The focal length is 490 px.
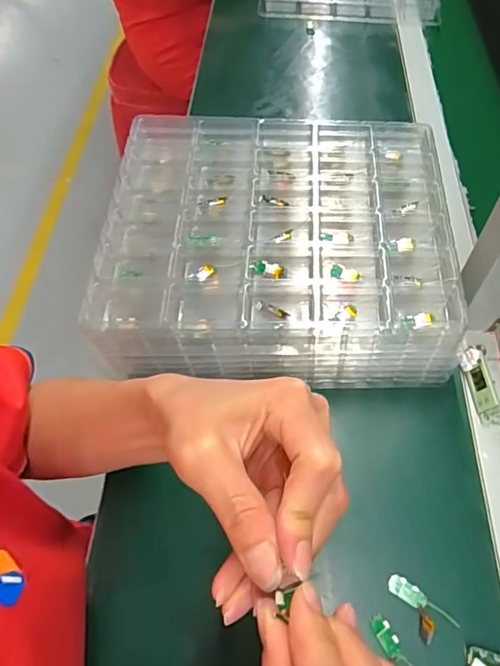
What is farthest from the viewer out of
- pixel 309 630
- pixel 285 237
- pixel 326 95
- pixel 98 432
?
pixel 326 95

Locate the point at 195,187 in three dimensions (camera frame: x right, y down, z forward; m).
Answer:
(-0.044, -0.138, 0.457)

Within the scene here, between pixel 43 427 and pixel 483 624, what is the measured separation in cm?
33.7

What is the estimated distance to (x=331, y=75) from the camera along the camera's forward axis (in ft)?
2.159

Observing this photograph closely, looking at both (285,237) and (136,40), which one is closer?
(285,237)

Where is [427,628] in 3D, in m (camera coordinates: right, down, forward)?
(0.127, 0.200, 0.344)

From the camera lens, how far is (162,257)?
43.0 centimetres

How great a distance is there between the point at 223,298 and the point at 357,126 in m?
0.223

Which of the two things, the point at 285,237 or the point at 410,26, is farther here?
the point at 410,26

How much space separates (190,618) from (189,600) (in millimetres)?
12

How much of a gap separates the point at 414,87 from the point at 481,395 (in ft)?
1.626

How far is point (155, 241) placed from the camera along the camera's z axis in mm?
448

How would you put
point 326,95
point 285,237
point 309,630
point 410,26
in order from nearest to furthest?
1. point 309,630
2. point 285,237
3. point 326,95
4. point 410,26

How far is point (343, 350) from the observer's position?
1.284 ft

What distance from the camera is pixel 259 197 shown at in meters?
0.453

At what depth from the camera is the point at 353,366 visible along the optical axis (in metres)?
0.410

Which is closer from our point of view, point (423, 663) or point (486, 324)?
point (423, 663)

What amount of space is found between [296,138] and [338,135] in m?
0.043

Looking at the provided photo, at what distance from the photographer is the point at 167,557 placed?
1.355 ft

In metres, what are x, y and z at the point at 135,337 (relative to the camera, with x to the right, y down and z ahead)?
(-0.079, -0.002, 0.395)

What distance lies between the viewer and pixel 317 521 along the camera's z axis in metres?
0.209

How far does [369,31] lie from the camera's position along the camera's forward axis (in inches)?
28.15

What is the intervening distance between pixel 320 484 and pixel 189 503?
0.257 m
